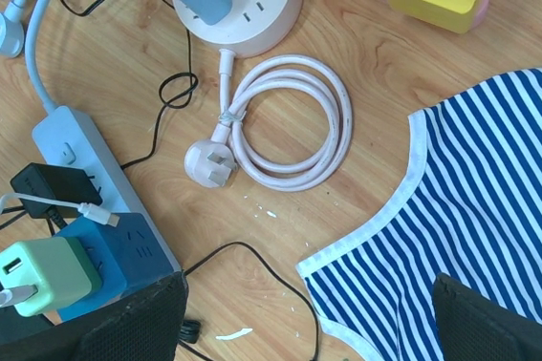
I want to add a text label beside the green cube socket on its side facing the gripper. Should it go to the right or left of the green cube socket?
Right.
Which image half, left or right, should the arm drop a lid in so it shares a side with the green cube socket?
Left.
